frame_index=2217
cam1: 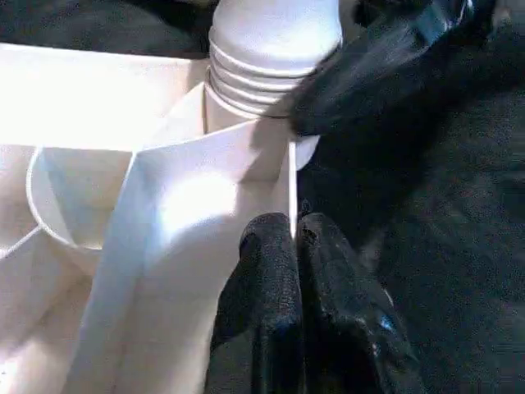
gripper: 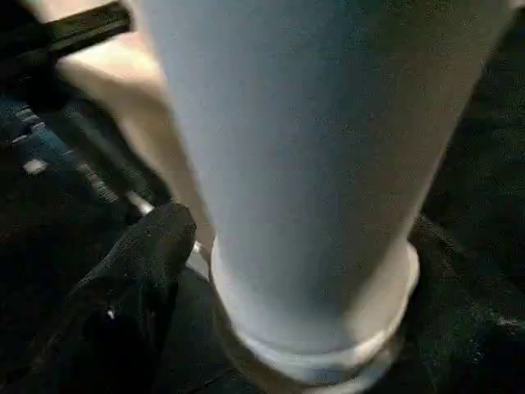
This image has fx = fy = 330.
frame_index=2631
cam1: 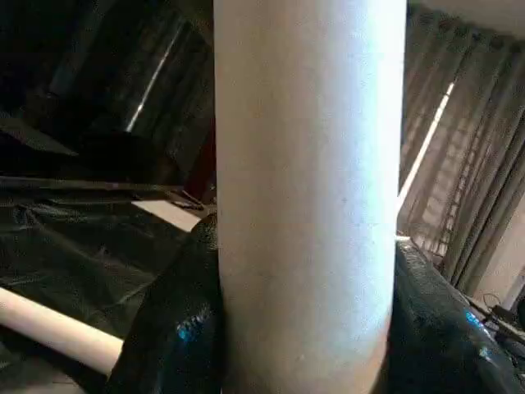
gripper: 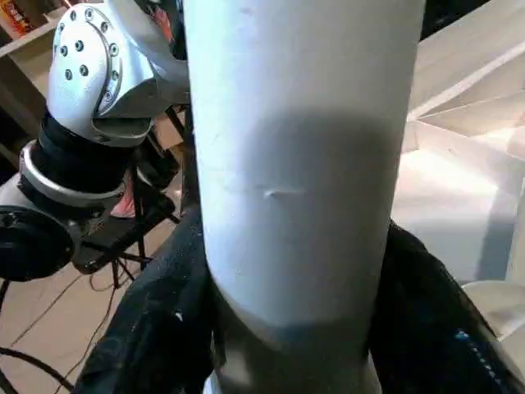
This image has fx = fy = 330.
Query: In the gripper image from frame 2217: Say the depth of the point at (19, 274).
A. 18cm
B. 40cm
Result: A. 18cm
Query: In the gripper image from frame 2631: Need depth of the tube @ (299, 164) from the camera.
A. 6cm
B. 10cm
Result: A. 6cm
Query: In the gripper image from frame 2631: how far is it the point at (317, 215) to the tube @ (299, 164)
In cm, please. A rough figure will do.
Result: 1cm
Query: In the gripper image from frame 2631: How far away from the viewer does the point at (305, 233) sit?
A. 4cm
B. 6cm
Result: B. 6cm
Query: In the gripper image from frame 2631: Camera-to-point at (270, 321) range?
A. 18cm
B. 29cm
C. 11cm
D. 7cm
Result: D. 7cm
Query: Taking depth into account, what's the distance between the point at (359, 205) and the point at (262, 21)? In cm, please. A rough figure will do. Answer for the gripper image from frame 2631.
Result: 4cm
